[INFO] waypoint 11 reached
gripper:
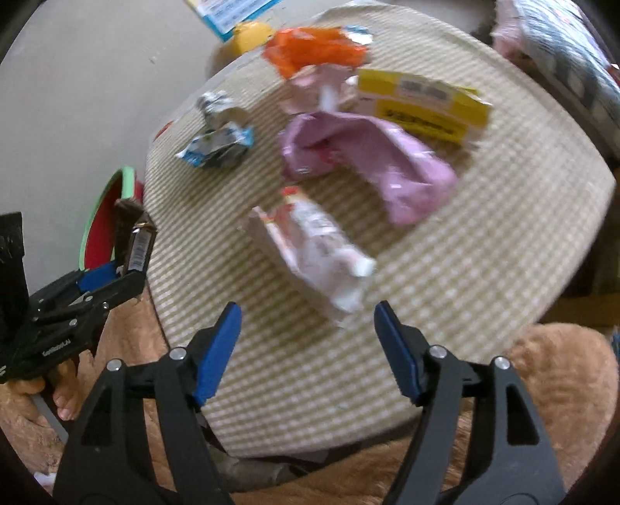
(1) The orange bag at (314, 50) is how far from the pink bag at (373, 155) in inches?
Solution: 5.7 inches.
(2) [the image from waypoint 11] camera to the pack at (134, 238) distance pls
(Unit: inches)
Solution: 5.1 inches.
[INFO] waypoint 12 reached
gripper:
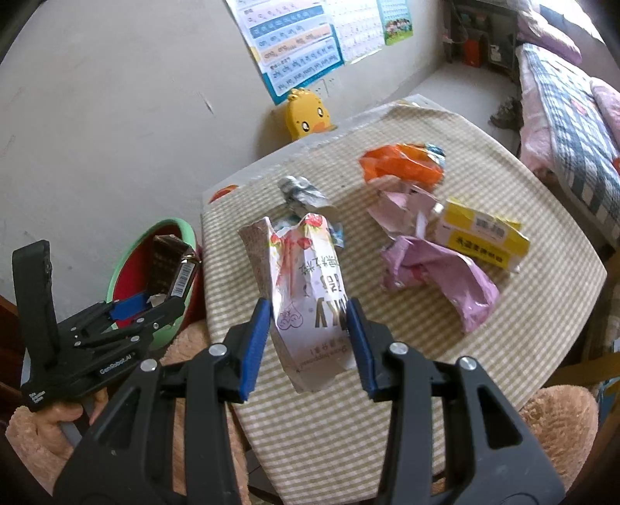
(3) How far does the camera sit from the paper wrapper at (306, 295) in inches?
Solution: 4.6 inches.
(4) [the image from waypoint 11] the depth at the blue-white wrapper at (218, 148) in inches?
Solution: 8.6 inches.
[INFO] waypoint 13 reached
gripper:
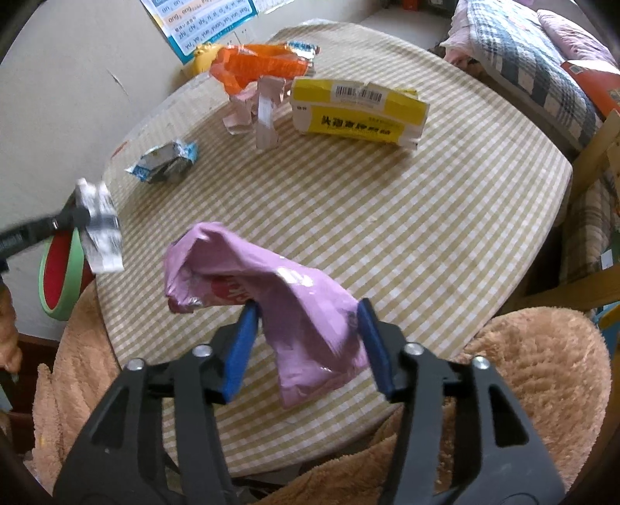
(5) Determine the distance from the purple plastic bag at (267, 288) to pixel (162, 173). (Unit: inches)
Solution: 7.9 inches.
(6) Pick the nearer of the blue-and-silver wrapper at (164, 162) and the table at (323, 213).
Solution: The table.
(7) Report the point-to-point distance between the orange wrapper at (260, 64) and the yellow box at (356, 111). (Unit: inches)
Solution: 4.9 inches.
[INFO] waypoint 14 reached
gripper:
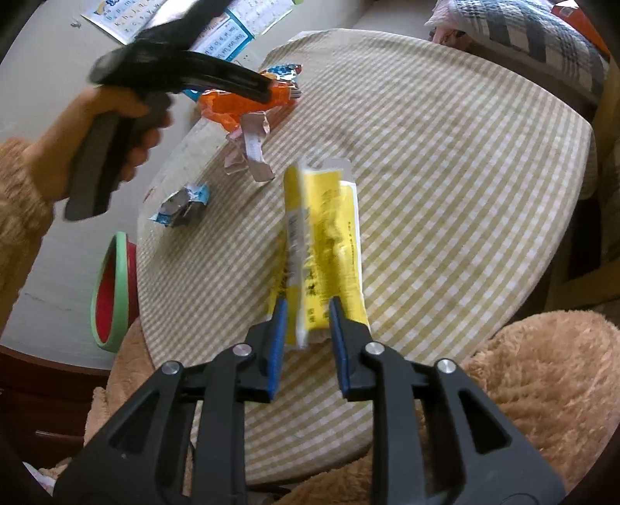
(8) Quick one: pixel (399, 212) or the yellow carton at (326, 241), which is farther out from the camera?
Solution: Pixel (399, 212).
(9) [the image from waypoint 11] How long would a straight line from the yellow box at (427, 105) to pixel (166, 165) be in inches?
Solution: 13.5 inches.
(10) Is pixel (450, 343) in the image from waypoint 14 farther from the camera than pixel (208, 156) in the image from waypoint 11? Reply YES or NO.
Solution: NO.
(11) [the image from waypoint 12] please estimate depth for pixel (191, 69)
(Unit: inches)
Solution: 16.9 inches.
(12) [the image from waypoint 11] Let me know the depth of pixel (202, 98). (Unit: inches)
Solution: 9.7 inches.
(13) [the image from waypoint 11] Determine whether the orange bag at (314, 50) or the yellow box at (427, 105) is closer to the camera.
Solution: The yellow box.
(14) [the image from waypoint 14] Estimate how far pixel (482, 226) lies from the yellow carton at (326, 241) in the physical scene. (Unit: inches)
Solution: 4.1 inches.
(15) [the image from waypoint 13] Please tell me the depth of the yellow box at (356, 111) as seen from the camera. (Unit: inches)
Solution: 6.8 inches.
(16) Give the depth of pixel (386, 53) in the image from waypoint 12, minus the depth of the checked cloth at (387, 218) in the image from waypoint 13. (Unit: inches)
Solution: 28.1 inches.
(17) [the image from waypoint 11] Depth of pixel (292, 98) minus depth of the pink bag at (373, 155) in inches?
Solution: 2.1 inches.
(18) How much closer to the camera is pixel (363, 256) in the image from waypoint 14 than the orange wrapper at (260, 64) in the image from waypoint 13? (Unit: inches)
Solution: 1.4 inches.
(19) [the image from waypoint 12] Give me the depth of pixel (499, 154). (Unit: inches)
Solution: 11.2 inches.
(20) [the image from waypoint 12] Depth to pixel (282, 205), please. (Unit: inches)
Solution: 14.0 inches.
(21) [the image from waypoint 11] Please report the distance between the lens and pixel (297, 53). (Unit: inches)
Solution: 7.4 inches.
